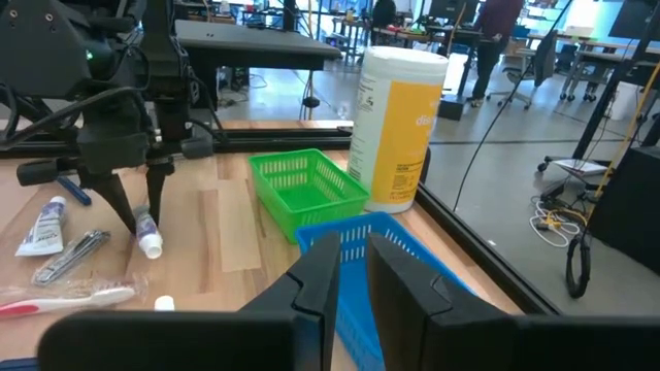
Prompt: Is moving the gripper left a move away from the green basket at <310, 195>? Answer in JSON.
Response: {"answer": false}

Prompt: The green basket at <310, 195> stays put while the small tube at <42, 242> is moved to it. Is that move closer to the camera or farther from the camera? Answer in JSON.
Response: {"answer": "farther"}

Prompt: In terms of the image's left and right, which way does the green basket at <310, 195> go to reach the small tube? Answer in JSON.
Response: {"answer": "left"}

